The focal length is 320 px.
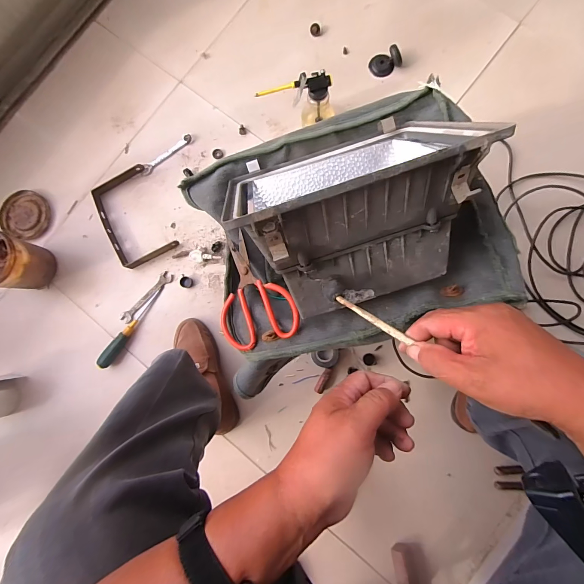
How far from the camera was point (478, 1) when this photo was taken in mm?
757

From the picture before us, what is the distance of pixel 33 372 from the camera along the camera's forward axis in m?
0.77

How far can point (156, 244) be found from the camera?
768mm

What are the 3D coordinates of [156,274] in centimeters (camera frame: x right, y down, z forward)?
(-32.4, -4.2, 76.1)

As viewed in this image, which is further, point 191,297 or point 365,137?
point 191,297

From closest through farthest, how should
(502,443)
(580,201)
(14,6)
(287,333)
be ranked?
(287,333) < (502,443) < (580,201) < (14,6)

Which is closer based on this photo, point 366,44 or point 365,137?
point 365,137

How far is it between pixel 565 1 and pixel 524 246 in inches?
24.08

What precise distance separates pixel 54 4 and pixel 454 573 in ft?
5.19

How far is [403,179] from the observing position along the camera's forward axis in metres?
0.28

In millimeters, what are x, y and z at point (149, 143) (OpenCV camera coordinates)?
(-351, -365, 782)

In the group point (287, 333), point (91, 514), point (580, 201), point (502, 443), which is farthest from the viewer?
point (580, 201)

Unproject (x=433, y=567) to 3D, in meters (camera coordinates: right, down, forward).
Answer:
(0.294, 0.571, 0.660)

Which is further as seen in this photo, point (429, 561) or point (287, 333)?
point (429, 561)

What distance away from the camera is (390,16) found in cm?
77.1

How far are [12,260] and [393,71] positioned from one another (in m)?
0.96

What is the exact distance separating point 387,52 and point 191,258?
683mm

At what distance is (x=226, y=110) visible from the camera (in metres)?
0.78

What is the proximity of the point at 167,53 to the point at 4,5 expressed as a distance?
35.3 centimetres

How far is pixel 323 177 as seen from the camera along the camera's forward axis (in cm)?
41.2

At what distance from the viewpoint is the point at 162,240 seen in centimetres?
76.8

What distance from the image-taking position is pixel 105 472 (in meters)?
0.31

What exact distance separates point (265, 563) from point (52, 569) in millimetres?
167
